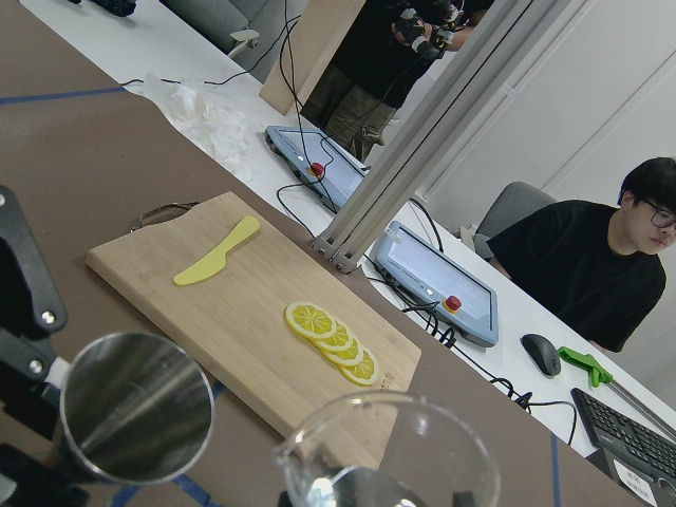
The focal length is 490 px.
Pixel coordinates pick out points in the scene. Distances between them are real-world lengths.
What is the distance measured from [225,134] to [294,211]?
0.623 feet

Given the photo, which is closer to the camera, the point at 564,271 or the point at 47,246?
the point at 47,246

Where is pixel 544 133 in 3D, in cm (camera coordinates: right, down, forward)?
(96.6, -55.7, 229.9)

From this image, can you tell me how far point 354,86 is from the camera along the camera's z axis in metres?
1.610

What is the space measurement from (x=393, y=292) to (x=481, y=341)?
20.4 cm

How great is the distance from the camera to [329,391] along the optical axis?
0.485 meters

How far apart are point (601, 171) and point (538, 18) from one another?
205.0 cm

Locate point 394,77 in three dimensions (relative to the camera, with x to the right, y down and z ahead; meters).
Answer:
(0.180, -0.567, 1.590)

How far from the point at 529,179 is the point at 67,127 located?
2.219 m

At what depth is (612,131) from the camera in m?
2.203

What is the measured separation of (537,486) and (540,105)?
6.726 ft

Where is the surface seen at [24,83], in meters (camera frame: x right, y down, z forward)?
(-0.386, -0.206, 0.597)

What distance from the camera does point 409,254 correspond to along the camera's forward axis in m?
1.041

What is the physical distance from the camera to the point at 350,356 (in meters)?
0.526

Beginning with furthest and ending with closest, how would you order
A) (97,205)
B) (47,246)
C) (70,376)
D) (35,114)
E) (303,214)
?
1. (303,214)
2. (35,114)
3. (97,205)
4. (47,246)
5. (70,376)

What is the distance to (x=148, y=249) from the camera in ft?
1.589

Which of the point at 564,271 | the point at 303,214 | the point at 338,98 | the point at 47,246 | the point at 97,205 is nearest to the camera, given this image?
the point at 47,246

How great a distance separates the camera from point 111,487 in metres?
0.331

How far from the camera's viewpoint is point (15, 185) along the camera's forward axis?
1.555ft

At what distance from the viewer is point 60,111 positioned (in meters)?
0.598

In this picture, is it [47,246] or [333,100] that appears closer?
[47,246]

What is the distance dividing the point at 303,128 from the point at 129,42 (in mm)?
431

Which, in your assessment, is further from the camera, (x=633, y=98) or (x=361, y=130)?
(x=633, y=98)
